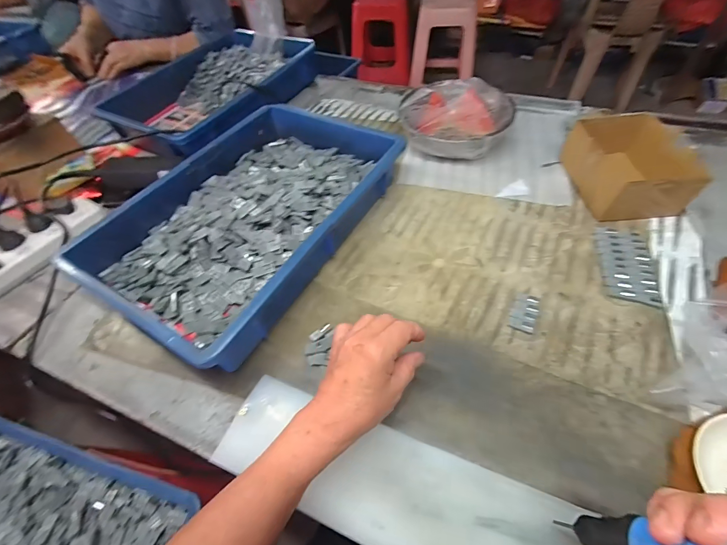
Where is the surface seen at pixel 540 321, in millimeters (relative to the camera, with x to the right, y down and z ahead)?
(216, 60, 404)

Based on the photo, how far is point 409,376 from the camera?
0.294 m

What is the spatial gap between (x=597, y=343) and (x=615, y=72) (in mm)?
2117

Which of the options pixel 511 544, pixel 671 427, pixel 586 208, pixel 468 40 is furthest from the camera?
pixel 468 40

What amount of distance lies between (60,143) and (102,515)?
0.641m

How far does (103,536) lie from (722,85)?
3032mm

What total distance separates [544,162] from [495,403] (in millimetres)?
447

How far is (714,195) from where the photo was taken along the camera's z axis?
0.513 metres

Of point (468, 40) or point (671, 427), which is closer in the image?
point (671, 427)

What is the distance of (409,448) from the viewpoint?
0.315 meters

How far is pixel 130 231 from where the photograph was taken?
0.491 meters

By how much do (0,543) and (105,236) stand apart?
0.390 metres

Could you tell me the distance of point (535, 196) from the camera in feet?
1.769

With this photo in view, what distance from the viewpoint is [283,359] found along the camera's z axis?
0.402 m

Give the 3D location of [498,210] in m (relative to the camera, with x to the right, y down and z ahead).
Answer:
(0.215, -0.099, 0.527)

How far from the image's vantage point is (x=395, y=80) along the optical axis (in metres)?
2.126

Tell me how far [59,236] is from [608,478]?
0.790 meters

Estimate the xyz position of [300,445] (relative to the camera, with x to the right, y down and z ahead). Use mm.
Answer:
(-48, 130, 248)

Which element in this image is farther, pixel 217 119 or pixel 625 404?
pixel 217 119

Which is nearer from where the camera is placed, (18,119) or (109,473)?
(109,473)

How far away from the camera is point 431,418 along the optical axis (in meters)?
0.350

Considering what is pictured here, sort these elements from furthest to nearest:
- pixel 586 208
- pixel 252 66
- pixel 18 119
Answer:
pixel 252 66 > pixel 18 119 > pixel 586 208

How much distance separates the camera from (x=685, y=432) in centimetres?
31.0
